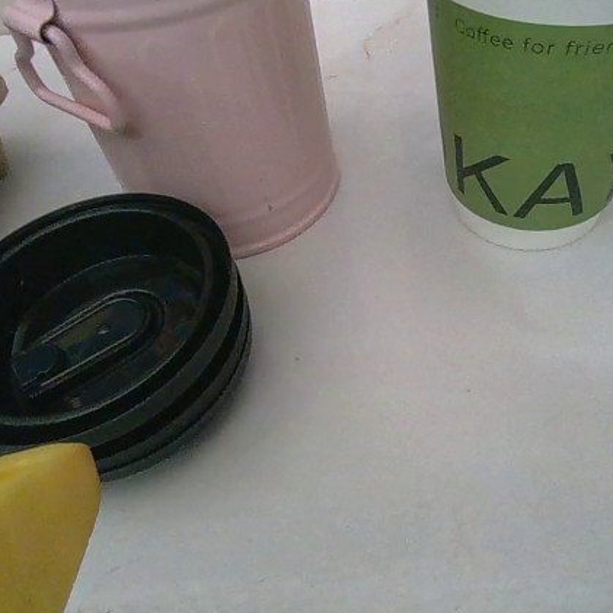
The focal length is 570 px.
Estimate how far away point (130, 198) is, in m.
0.192
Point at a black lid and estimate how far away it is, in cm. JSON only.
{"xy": [98, 329], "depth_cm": 18.0}
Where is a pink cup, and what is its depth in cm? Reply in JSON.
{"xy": [181, 41], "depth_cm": 16.1}
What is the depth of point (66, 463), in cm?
8.6
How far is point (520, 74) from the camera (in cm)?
15.8
